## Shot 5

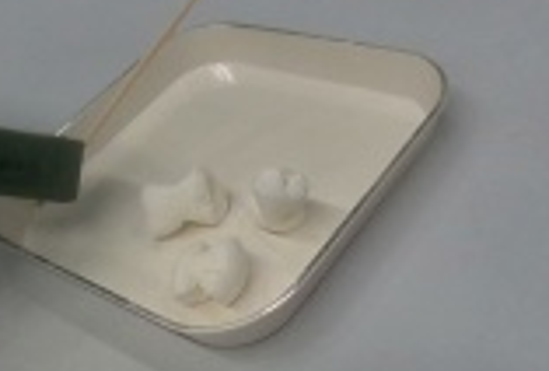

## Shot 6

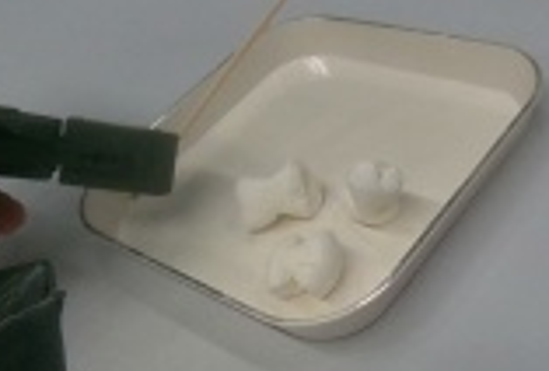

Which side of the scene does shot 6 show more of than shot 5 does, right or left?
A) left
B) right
A) left
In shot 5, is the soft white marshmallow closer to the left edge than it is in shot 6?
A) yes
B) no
A) yes
